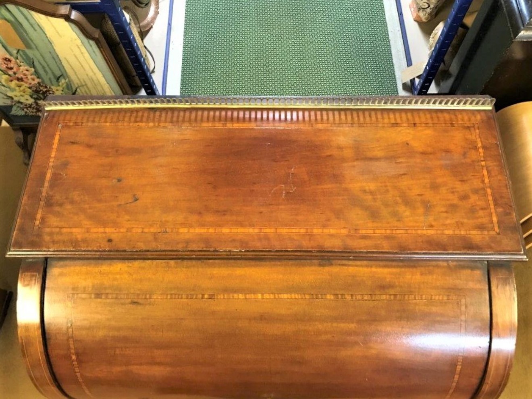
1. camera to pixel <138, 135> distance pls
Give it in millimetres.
1065
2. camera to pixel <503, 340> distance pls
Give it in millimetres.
979
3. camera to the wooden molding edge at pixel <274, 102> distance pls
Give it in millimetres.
1081
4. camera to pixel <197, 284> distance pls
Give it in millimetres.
995
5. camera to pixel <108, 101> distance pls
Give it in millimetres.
1093
